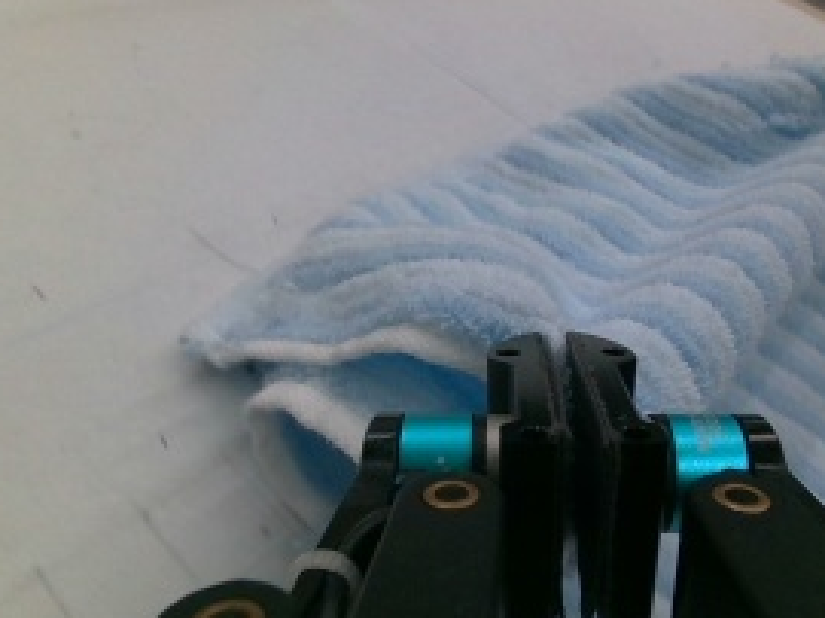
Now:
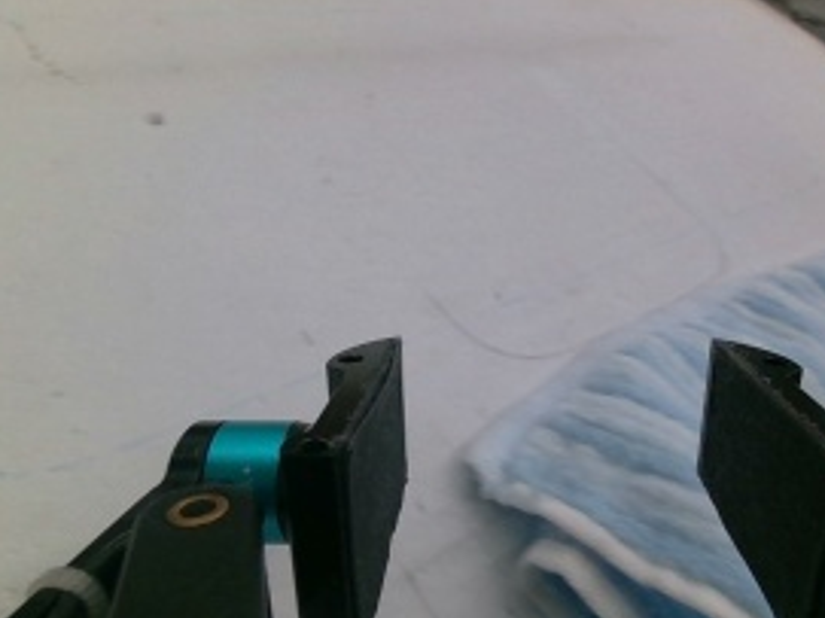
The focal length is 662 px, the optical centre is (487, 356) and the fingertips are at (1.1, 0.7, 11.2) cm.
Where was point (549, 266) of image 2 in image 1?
[338, 184]
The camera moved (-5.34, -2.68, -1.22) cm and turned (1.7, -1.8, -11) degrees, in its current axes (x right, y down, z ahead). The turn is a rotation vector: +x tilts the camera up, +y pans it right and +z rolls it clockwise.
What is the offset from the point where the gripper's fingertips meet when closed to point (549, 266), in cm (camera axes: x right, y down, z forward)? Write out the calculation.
In image 1: (338, 184)
Lens distortion: small
With the camera's turn undone = (338, 184) rotated by (-1.7, 1.8, 11) degrees = (394, 183)
Shift in x = 394 - 549 = -155 px
Pixels from centre = 394 - 487 = -93 px
Depth = (focal length · move right - pixels from centre · move ahead) / shift = (662 · (-5.34) - (-93) · (-1.22)) / (-155) = (-3535.08 - 113.46) / (-155) = -3648.54 / (-155) = 23.5 cm
Right of the camera = (x - centre x) · depth / focal length = (549 - 487) · 23.5 / 662 = 2.2 cm
Down from the camera = (y - centre y) · depth / focal length = (266 - 356) · 23.5 / 662 = -3.2 cm
Offset = (right, down, depth) - fingertips = (2.2, -3.2, 23.5) - (1.1, 0.7, 11.2) = (1.1, -3.9, 12.3) cm
Between the fingers? no
